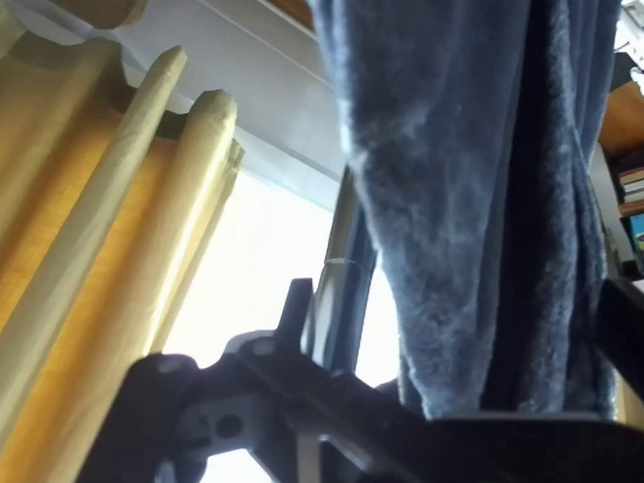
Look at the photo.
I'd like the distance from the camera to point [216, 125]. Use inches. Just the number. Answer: 43.2
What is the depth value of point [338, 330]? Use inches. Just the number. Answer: 8.7
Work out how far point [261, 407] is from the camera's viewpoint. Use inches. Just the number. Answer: 4.5
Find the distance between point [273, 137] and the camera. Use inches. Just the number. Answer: 56.1
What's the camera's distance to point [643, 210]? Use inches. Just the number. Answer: 69.5
